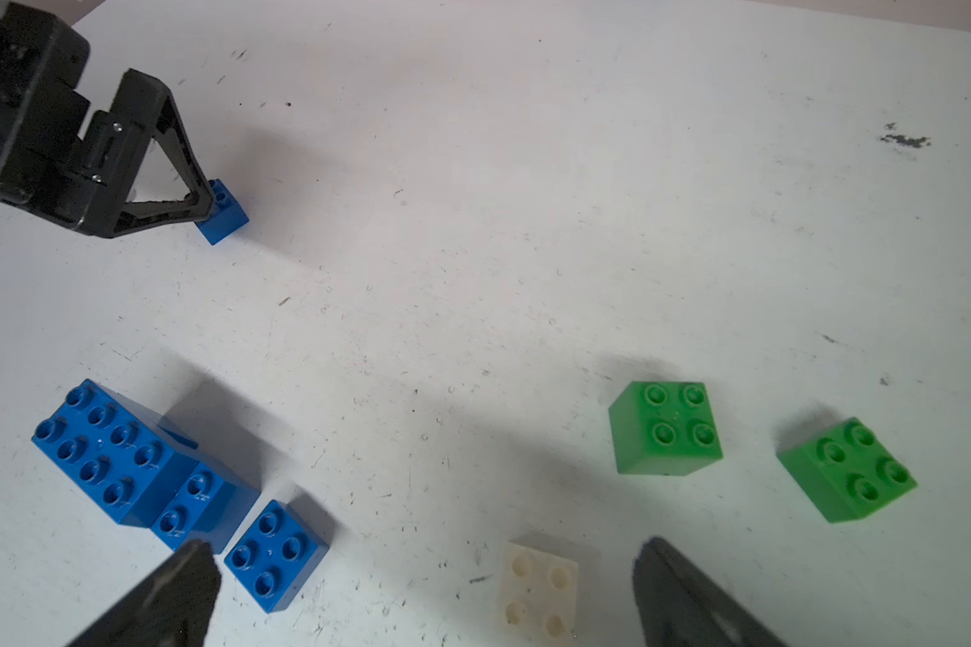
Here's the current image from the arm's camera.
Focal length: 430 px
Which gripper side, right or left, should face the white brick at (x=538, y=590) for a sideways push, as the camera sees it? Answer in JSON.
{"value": "right"}
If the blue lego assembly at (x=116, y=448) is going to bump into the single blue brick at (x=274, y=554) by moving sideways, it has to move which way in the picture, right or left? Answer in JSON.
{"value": "right"}
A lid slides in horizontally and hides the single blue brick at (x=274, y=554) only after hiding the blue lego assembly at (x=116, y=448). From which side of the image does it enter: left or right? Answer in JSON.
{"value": "left"}
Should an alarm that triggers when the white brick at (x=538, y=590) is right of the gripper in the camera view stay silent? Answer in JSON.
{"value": "no"}
